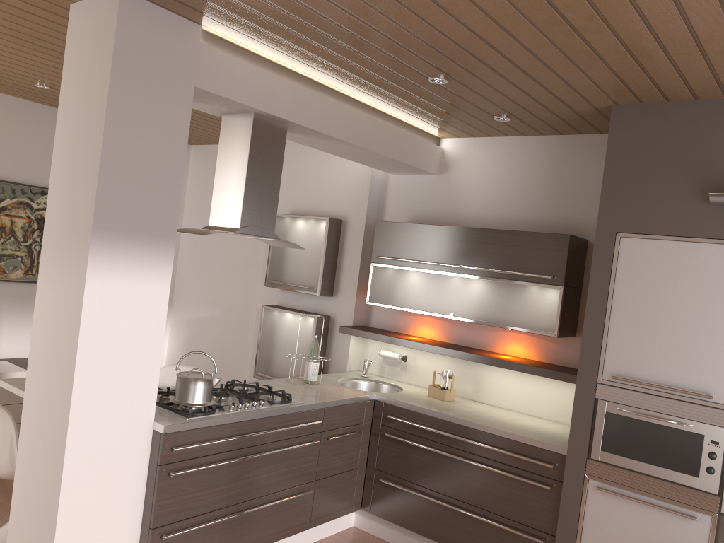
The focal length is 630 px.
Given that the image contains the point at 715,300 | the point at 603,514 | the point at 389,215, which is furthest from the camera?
the point at 389,215

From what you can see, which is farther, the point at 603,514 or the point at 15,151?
the point at 15,151

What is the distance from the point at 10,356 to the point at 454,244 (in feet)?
12.3

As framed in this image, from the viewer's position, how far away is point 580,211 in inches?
153

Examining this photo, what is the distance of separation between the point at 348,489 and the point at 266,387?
0.83m

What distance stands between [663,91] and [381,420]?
2454mm

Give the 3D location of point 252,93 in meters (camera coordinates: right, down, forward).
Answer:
(-0.54, -0.88, 3.09)

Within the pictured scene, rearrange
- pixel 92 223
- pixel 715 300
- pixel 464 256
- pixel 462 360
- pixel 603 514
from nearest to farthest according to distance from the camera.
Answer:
pixel 92 223 → pixel 715 300 → pixel 603 514 → pixel 464 256 → pixel 462 360

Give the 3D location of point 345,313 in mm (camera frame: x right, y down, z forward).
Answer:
(-126, 320, 4769)

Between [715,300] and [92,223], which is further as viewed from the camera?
[715,300]

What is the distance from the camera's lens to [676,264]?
9.81 ft

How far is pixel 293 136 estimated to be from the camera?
12.2ft

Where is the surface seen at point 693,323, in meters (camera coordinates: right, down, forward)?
(1.55, 0.24, 2.93)

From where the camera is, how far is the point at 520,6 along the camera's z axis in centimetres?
220

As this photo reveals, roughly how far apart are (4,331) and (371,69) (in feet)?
12.6

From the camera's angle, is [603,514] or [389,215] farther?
[389,215]

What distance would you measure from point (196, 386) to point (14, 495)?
0.89 m

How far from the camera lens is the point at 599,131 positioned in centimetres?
377

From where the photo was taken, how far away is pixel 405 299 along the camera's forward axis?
4.26 metres

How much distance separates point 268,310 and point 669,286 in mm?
3038

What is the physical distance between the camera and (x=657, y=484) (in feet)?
9.75

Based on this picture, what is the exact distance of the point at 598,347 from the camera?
10.4 feet

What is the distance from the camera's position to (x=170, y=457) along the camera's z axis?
2837 mm
